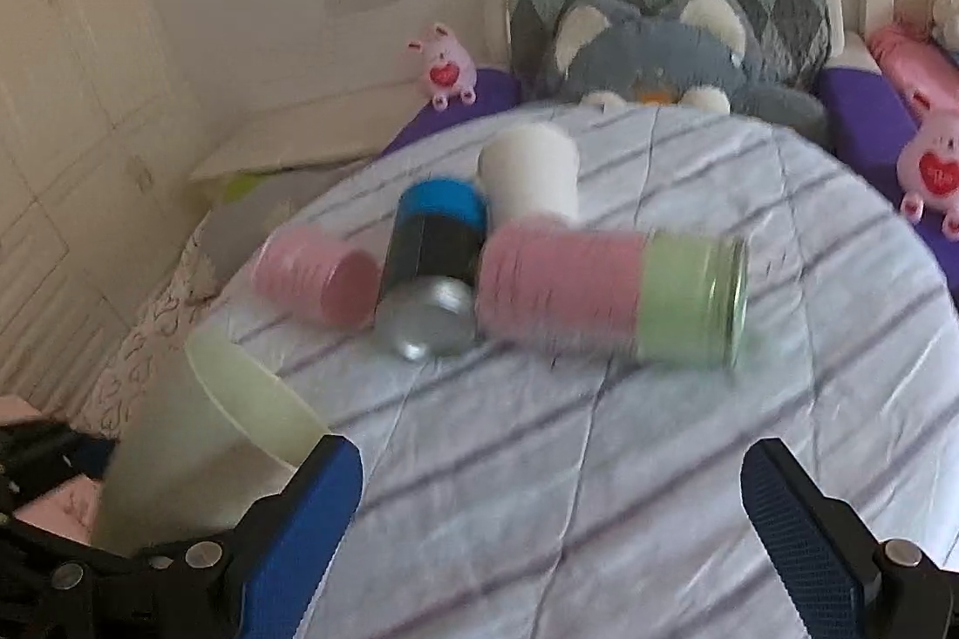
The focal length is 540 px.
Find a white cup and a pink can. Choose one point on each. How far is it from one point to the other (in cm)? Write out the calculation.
White cup: pixel (526, 169), depth ≈ 33.7 cm
Pink can: pixel (323, 280), depth ≈ 31.3 cm
Offset in the image plane ≈ 14.4 cm
Depth offset = 33.7 − 31.3 = 2.4 cm
Distance = √(offset in the image plane² + depth offset²) = √(14.4² + 2.4²) = 14.6 cm
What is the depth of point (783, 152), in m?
0.395
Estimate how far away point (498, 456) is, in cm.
25.6
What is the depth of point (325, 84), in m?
1.528
